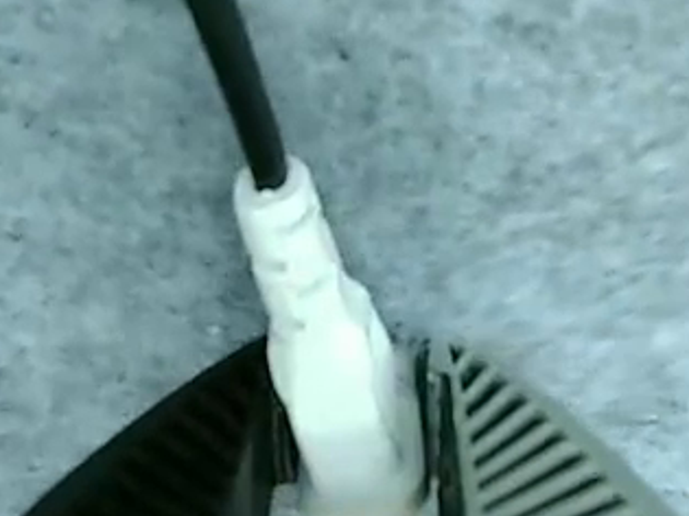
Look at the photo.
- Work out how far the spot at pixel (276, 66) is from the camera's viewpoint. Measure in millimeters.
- 98 mm
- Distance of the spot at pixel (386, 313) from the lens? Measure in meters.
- 0.117 m
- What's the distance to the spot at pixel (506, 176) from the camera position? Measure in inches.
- 4.1 in
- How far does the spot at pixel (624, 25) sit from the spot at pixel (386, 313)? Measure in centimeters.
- 4.4 cm
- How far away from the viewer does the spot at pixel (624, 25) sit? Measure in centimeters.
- 9.2 cm
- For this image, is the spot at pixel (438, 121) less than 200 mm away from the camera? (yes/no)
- Yes
